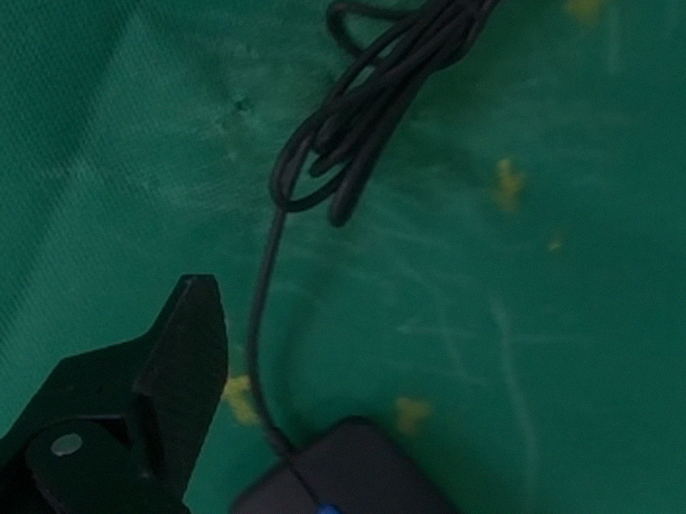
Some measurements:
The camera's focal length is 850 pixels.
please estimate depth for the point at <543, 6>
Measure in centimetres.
about 23.9 cm
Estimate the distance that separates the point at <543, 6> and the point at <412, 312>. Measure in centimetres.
about 9.9 cm
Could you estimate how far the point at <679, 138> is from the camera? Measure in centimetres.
about 26.5 cm
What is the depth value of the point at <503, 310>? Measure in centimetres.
about 26.7 cm
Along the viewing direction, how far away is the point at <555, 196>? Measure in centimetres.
about 25.9 cm
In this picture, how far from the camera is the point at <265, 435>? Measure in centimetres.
about 25.4 cm
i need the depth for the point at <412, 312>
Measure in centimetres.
about 25.8 cm
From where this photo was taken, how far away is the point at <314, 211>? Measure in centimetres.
about 24.0 cm
